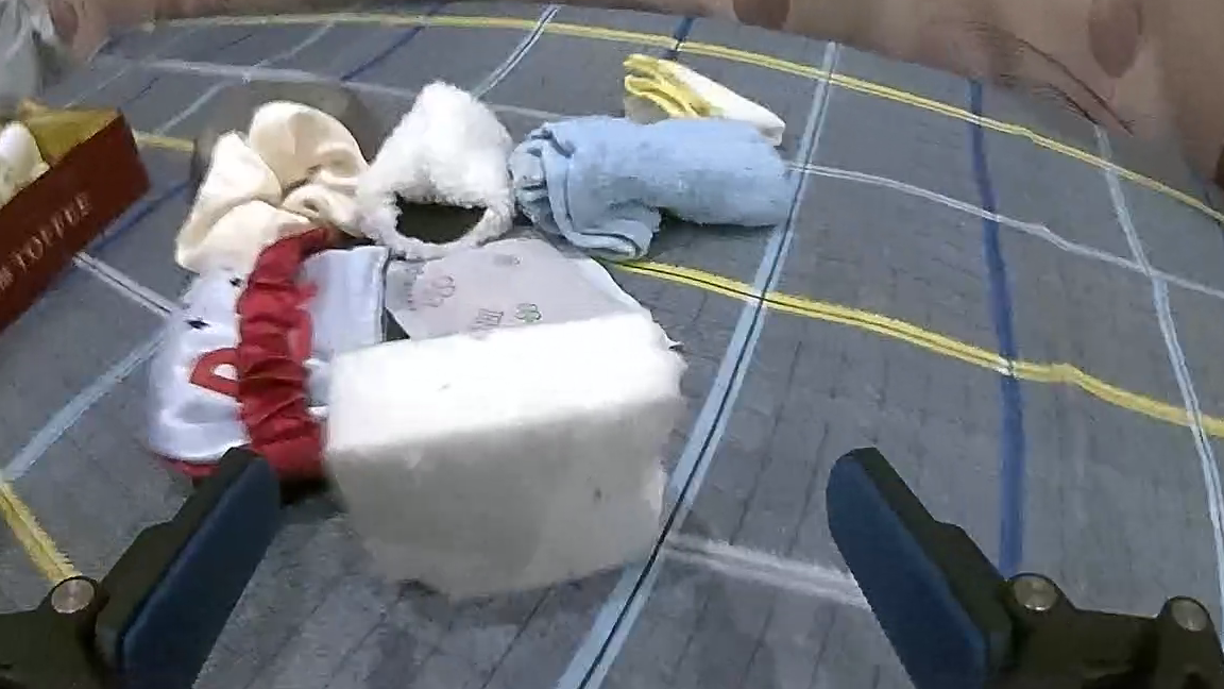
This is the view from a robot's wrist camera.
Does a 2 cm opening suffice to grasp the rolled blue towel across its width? No.
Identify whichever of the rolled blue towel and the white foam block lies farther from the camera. The rolled blue towel.
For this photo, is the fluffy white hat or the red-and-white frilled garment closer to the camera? The red-and-white frilled garment.
